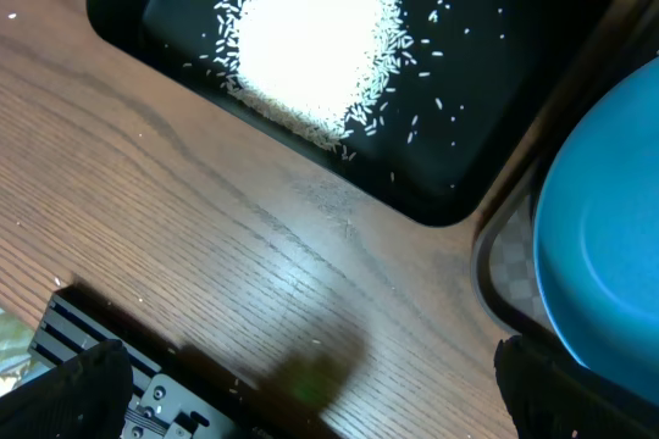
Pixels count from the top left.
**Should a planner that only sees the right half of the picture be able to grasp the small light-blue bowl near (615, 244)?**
yes

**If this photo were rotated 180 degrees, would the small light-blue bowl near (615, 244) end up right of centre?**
no

